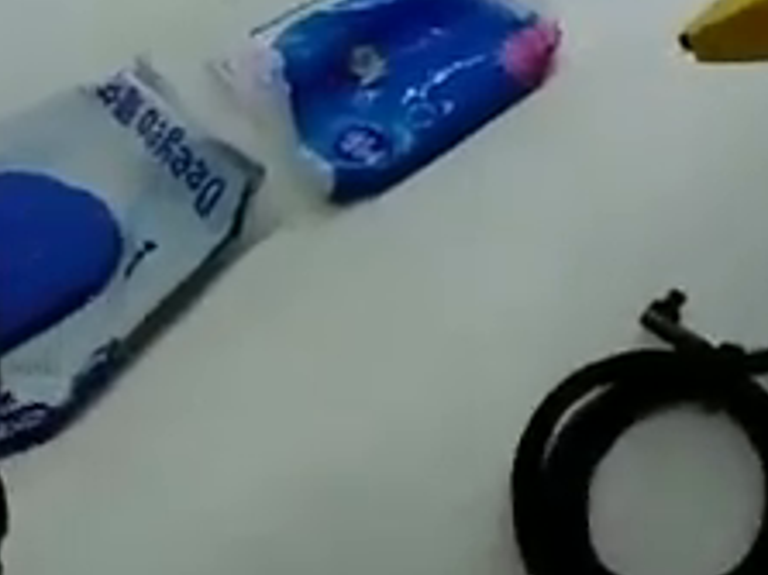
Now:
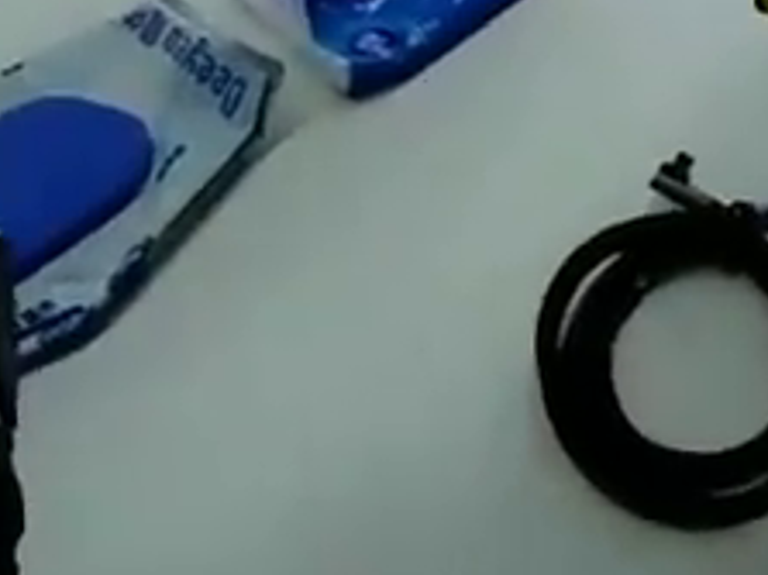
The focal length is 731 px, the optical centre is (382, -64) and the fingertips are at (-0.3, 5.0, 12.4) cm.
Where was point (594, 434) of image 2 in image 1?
[566, 572]
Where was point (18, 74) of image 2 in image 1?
out of view
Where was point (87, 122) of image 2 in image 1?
[54, 202]
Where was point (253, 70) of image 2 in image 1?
[232, 171]
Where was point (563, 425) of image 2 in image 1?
[535, 563]
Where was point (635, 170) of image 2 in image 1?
[625, 303]
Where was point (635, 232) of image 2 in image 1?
[621, 366]
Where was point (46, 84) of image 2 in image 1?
[11, 156]
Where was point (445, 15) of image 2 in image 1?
[436, 119]
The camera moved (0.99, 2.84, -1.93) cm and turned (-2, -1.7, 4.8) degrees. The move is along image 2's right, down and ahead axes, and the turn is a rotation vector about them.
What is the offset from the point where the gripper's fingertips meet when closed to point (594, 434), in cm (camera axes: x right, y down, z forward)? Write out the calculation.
In image 1: (566, 572)
Lens distortion: too large to triangulate
Estimated depth ≈ 17.0 cm
Right of the camera ≈ 6.2 cm
Down from the camera ≈ 14.5 cm
From the fingertips = (right, down, depth) − fingertips = (6.2, 14.5, 17.0) − (-0.3, 5.0, 12.4) = (6.5, 9.5, 4.6) cm
Between the fingers? no
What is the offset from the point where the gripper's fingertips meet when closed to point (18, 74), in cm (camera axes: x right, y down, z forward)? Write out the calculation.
In image 1: out of view, so can't triangulate
Estimated depth ≈ 29.9 cm
Right of the camera ≈ -16.5 cm
Down from the camera ≈ 6.3 cm
From the fingertips = (right, down, depth) − fingertips = (-16.5, 6.3, 29.9) − (-0.3, 5.0, 12.4) = (-16.2, 1.3, 17.5) cm
Between the fingers? no
